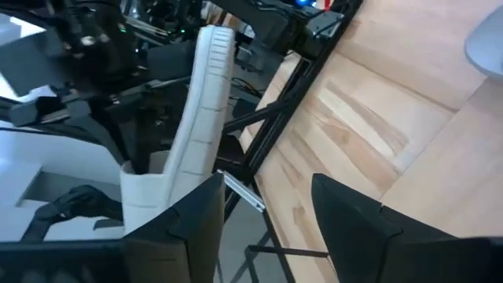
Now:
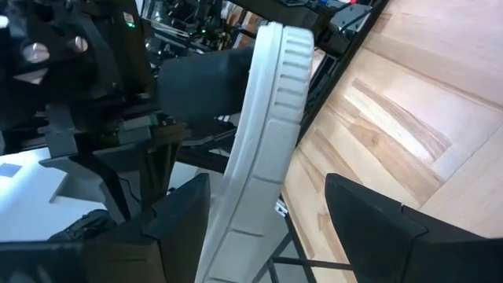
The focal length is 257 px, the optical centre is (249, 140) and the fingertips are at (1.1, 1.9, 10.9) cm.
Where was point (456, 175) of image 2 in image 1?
[410, 168]
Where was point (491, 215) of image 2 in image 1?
[437, 202]
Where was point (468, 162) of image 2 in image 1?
[421, 156]
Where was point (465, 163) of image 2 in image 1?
[418, 157]
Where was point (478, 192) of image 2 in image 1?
[427, 182]
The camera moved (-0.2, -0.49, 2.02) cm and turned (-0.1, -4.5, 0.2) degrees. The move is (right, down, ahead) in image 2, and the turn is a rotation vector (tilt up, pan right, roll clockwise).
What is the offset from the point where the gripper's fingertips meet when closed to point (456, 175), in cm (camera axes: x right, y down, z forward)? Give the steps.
Match in image 1: (410, 168)
Lens distortion: small, but there's too little parallax to triangulate reliably
Depth by eye ≈ 26.5 cm
Right of the camera ≈ 21.7 cm
Down from the camera ≈ 3.7 cm
Offset = (right, down, depth) − fingertips = (21.7, 3.7, 26.5) − (1.1, 1.9, 10.9) = (20.6, 1.8, 15.6) cm
Would closing now pinch that exact spot? no
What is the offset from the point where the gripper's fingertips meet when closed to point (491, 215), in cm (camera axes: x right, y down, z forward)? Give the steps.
Match in image 1: (437, 202)
Lens distortion: small
With the camera's turn undone = (437, 202) rotated by (0.1, 4.5, -0.2) degrees = (470, 205)
Disparity in x = 470 − 491 = -21 px
Pixels from centre = 470 − 249 = 221 px
Depth = (focal length × move right − pixels from centre × move ahead) ÷ disparity = (257 × (-0.2) − 221 × 2.02) ÷ (-21) = (-51.4 − 446.42) ÷ (-21) = -497.82 ÷ (-21) = 23.7 cm
Right of the camera ≈ 22.7 cm
Down from the camera ≈ 7.1 cm
Offset = (right, down, depth) − fingertips = (22.7, 7.1, 23.7) − (1.1, 1.9, 10.9) = (21.6, 5.2, 12.8) cm
Would closing now pinch that exact spot? no
